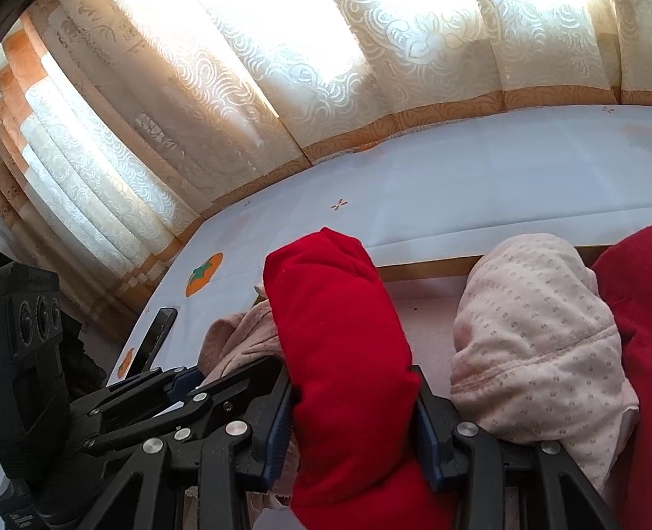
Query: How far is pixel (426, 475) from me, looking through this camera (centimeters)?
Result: 6.4 centimeters.
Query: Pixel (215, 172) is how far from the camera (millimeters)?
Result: 498 millimeters.
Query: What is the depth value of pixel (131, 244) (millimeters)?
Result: 683 millimeters.
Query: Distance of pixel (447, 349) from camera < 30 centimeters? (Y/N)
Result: Y.
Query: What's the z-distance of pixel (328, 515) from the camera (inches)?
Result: 2.9 inches.
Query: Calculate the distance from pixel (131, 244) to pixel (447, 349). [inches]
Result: 32.3 inches.
